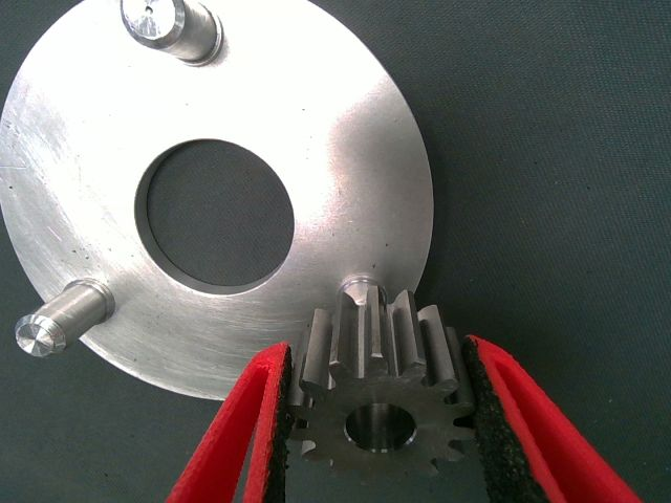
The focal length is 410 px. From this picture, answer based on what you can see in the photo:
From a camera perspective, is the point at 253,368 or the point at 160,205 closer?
the point at 253,368

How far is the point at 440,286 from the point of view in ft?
0.463

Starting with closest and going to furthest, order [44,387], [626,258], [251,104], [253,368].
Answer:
1. [253,368]
2. [251,104]
3. [626,258]
4. [44,387]

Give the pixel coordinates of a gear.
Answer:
(377, 402)

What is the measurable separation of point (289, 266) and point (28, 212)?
0.284ft

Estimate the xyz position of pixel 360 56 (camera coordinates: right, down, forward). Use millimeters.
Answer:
(6, -57, 113)

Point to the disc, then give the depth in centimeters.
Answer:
(346,157), 12.2 centimeters

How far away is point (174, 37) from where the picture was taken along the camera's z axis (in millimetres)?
91

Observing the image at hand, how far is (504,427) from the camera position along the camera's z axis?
7.0 centimetres

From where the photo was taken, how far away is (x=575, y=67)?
11.8 centimetres

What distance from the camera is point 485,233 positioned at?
0.443ft

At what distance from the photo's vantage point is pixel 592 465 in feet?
0.198

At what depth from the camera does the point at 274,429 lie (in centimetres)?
7.0

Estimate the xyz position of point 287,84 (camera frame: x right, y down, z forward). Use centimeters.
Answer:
(-1.4, -5.0, 11.5)

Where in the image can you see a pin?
(359, 290)

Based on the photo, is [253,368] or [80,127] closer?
[253,368]

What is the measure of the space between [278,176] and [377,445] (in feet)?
0.273

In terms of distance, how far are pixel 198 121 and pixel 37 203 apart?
0.061 meters

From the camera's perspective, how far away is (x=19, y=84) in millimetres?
117

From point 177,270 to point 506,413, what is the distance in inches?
4.46
